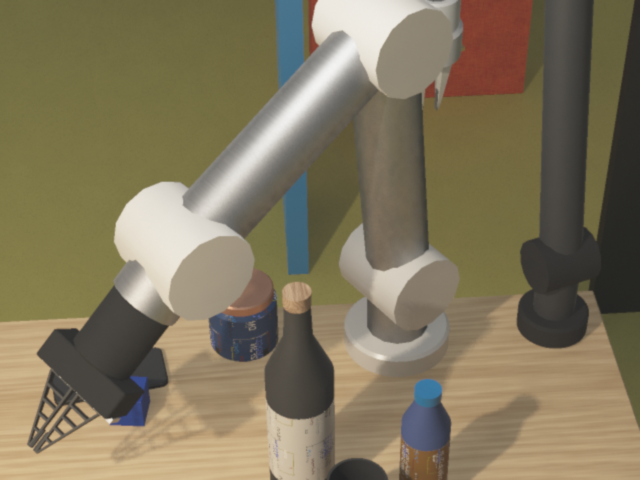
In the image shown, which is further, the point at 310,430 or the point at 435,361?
the point at 435,361

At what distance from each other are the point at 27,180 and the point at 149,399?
5.649 ft

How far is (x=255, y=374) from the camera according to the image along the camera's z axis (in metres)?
1.68

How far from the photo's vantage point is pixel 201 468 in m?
1.55

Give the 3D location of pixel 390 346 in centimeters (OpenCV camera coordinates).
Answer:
(8.9, 13.5, 166.1)

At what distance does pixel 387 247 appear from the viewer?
5.121 ft

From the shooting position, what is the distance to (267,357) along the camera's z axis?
1.70 metres

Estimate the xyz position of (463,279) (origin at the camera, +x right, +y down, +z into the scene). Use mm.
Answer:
(321, 88, 2936)

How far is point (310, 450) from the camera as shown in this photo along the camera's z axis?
1.45m

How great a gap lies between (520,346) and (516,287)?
1.22 m

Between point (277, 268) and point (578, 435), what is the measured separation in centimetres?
145.4

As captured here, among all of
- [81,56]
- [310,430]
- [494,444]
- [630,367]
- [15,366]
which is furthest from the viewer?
[81,56]

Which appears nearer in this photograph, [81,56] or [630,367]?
[630,367]

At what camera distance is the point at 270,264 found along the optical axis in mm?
2984

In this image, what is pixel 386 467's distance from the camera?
1.55m

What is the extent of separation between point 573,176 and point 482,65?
6.297ft

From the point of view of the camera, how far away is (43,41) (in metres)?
3.75
